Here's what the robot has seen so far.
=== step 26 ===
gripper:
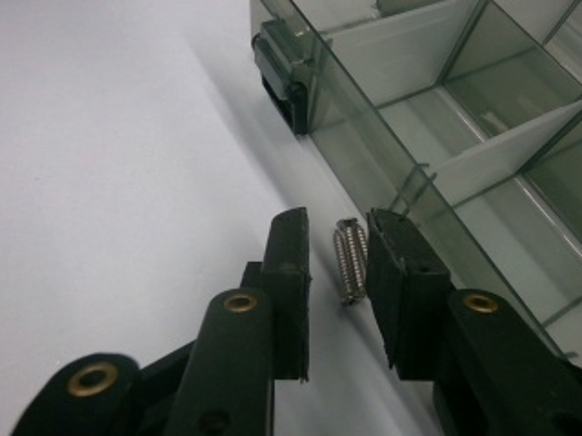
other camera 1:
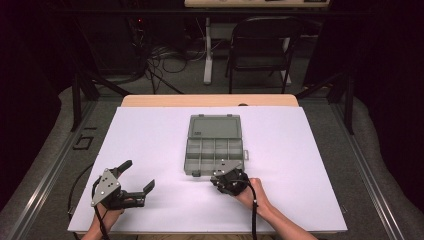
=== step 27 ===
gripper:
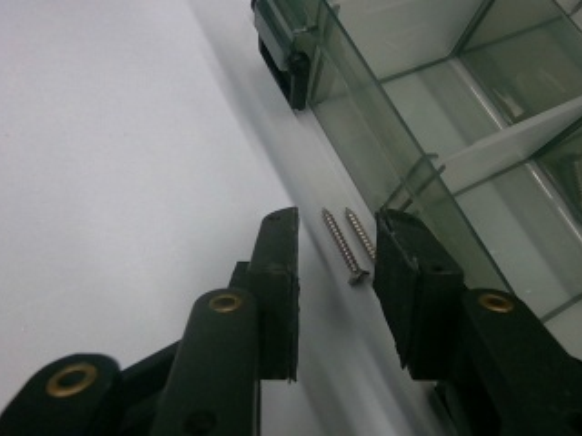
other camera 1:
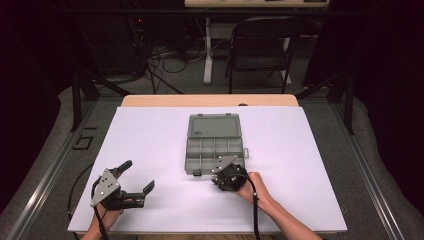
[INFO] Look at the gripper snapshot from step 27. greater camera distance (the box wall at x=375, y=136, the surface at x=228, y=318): box wall at x=375, y=136
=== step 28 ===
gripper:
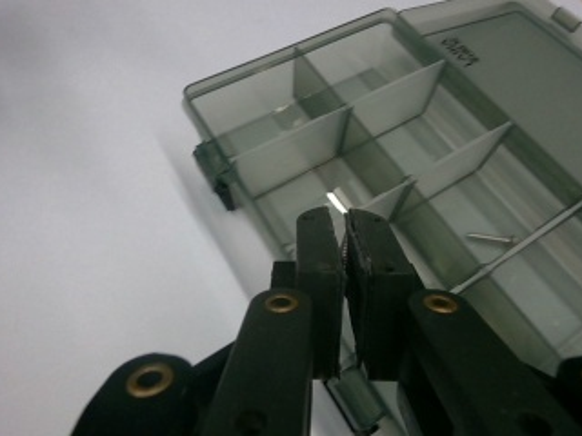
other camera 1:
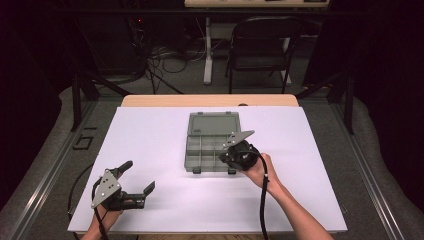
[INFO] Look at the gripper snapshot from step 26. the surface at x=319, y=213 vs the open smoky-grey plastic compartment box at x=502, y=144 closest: open smoky-grey plastic compartment box at x=502, y=144
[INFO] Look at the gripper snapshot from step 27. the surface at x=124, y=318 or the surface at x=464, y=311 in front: surface at x=464, y=311
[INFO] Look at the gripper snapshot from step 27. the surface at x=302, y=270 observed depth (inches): 4.6
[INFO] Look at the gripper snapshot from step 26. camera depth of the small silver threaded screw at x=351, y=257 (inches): 4.7
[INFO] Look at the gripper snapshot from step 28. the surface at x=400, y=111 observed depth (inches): 8.7
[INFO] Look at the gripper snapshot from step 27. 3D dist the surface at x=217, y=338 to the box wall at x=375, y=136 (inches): 2.5
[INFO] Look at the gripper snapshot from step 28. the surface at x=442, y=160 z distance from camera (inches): 6.9
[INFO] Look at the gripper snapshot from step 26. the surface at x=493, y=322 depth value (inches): 2.4
